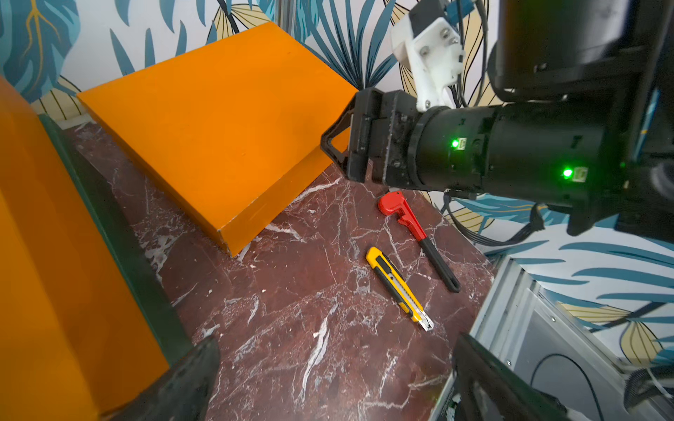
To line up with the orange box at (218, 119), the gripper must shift left.
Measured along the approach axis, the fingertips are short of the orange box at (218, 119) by 11.4in.
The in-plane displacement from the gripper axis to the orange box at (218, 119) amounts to 6.5in left and 1.7in up.
